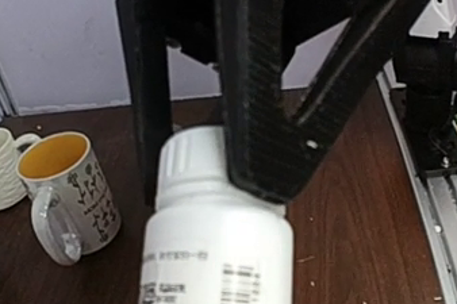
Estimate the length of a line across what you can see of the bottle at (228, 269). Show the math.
Real size ≈ 3.0 cm
Edges: (142, 264), (292, 273)
Size in the image = sqrt((292 - 142)^2 + (273 - 264)^2) = 150 px
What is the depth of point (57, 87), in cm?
88.3
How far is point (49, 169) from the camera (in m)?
0.506
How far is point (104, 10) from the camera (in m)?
0.784
